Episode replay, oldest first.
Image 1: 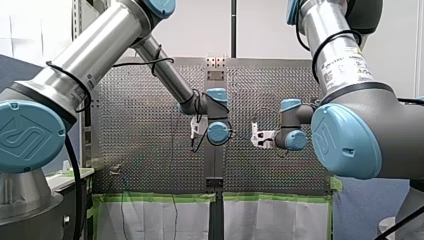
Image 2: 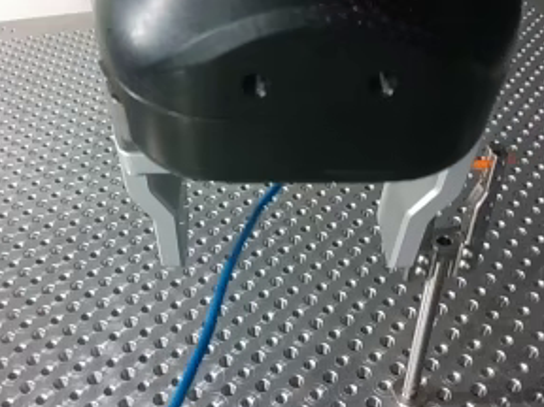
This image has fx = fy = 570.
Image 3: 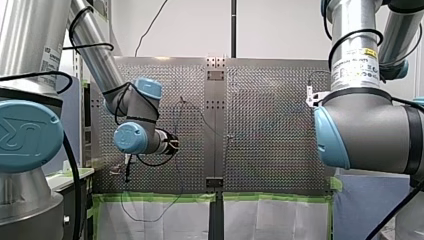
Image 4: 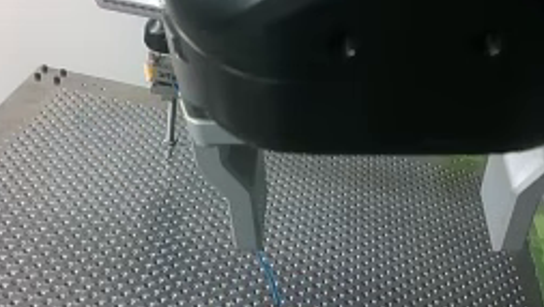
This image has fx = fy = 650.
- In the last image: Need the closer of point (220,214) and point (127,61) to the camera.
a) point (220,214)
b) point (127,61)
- a)
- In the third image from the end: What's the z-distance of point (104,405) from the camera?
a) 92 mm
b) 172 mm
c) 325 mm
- c)
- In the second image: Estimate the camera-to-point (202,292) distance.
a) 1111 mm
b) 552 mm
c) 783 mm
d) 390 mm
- d)
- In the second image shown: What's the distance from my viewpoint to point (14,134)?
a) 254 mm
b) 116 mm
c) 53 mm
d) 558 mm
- d)
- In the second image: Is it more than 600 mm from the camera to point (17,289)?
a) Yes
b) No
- b)
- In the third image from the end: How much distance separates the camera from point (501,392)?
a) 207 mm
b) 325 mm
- b)
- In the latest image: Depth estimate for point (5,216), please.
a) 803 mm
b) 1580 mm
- a)
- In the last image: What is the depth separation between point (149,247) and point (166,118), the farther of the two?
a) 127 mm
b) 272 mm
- b)
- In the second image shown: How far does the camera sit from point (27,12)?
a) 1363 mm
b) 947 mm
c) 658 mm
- b)
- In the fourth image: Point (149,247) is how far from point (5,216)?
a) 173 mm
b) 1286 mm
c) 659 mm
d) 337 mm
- a)
